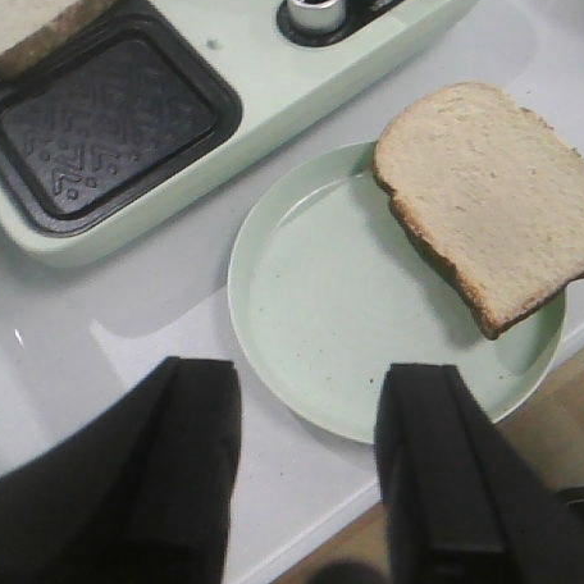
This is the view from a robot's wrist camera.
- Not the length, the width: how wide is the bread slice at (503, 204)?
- About 4.0 inches
